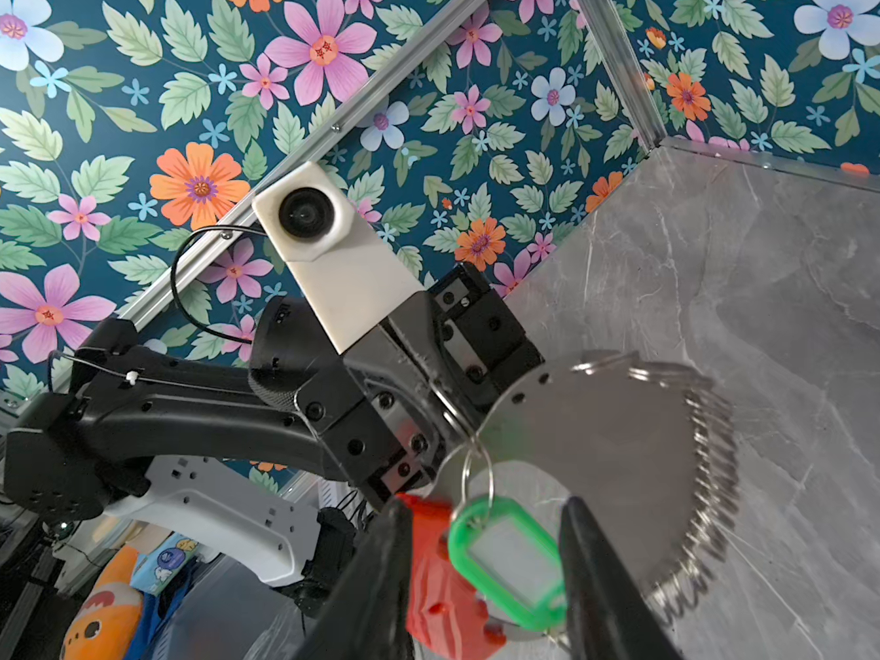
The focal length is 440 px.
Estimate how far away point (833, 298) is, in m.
0.461
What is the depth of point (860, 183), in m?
0.523
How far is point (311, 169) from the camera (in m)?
0.186
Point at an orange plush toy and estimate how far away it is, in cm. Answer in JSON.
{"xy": [104, 628], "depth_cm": 71.2}
